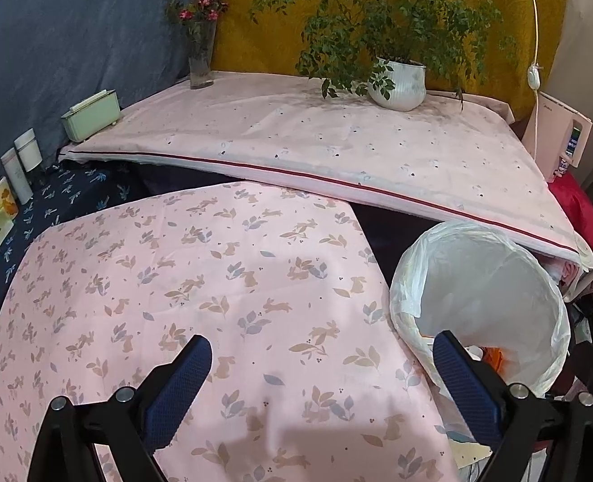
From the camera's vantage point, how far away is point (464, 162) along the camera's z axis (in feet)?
1.477

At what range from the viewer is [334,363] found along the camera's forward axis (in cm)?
23.4

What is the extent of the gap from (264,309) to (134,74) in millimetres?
1094

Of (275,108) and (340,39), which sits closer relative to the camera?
(340,39)

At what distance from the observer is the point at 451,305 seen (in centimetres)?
41.5

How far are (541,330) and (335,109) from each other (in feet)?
2.064

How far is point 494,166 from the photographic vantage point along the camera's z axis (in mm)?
452

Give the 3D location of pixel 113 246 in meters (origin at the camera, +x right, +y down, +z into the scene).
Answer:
(-0.280, 0.005, 0.356)

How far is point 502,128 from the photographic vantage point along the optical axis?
0.609 m

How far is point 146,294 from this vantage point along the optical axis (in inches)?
11.76

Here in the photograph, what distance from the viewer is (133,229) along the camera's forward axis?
0.380m

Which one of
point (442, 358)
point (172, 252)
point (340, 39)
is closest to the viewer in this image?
point (442, 358)

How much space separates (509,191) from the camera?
385 millimetres

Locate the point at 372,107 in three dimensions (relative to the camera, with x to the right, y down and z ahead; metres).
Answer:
(0.192, -0.355, 0.649)

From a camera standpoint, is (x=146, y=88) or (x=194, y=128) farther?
(x=146, y=88)

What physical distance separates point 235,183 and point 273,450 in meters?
0.396

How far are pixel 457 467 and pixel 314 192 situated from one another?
400mm

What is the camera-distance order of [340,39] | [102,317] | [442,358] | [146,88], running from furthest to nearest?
[146,88] → [340,39] → [102,317] → [442,358]

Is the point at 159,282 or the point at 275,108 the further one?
the point at 275,108

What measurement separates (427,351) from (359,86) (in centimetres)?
63.1

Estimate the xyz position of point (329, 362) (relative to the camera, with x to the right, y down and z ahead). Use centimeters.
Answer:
(2.9, 11.2, 23.5)

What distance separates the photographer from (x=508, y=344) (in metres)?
0.317

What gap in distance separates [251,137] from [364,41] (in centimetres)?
43.1
